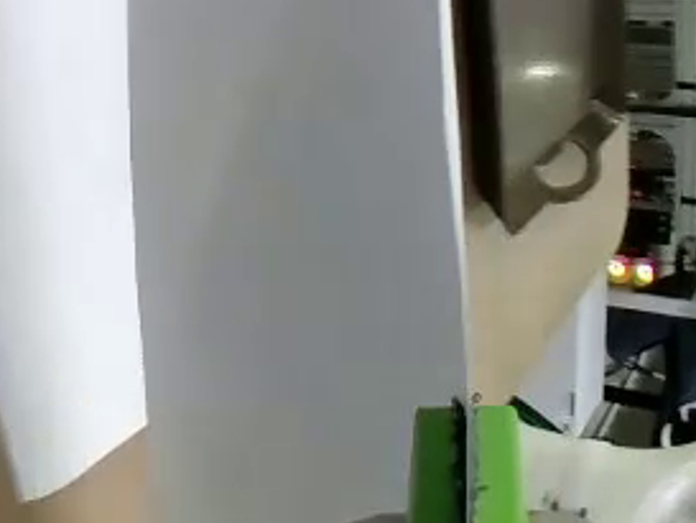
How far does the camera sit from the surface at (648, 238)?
It's about 237.3 cm away.

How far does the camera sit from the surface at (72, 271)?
It's about 32.1 cm away.

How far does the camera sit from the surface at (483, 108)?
It's about 56.2 cm away.

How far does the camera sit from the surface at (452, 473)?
It's about 12.3 cm away.

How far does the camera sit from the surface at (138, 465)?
It's about 36.3 cm away.

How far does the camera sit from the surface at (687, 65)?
It's about 202.0 cm away.

